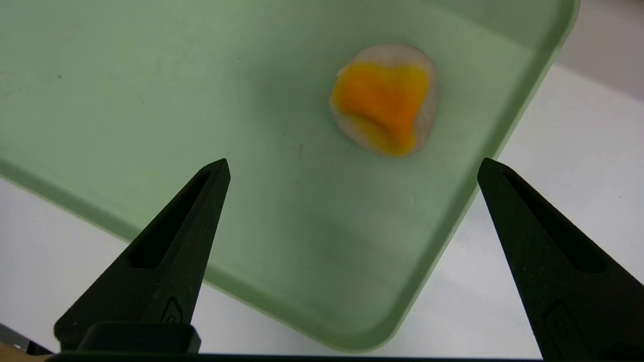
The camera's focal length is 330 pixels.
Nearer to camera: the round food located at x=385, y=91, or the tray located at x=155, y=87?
The round food is closest.
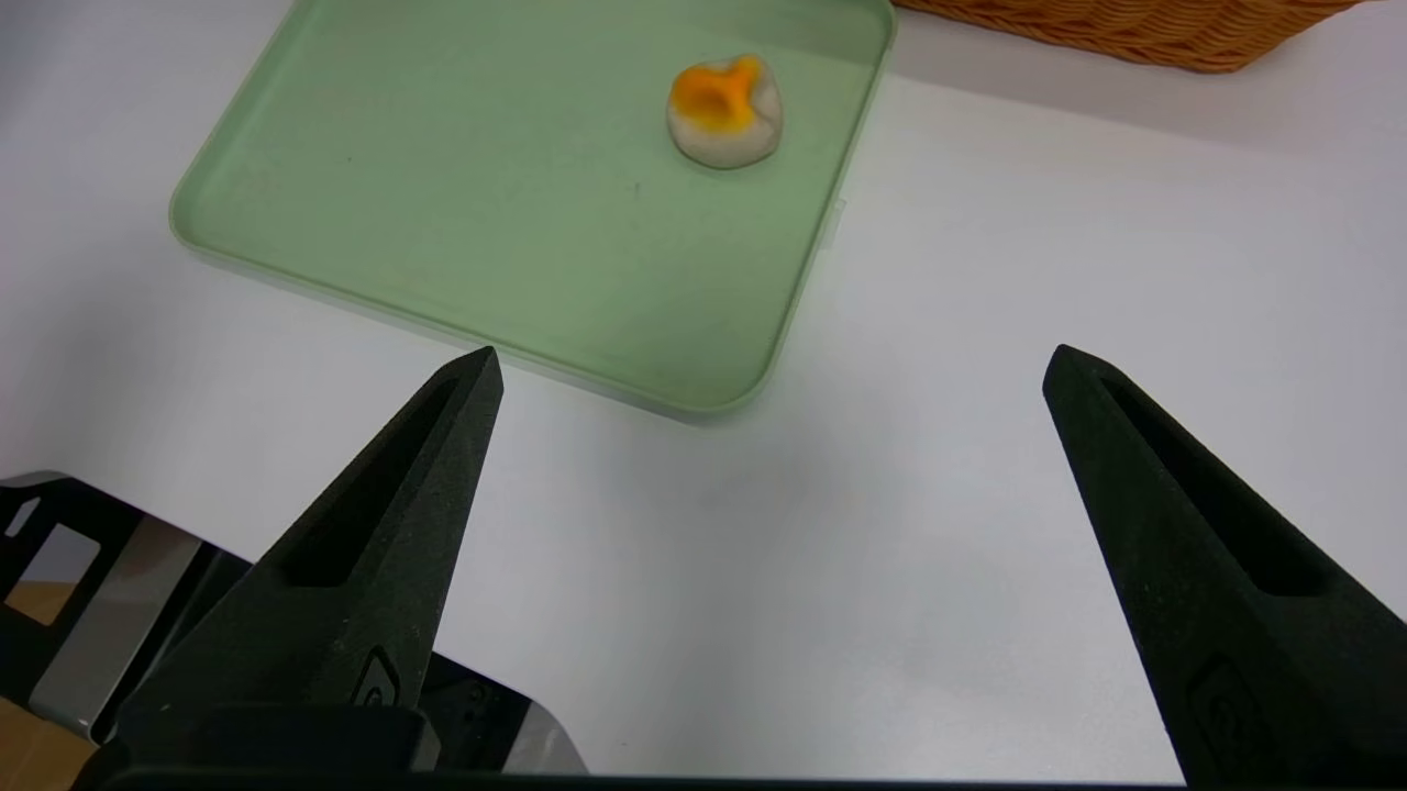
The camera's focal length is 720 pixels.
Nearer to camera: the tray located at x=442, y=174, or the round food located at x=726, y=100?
The round food is closest.
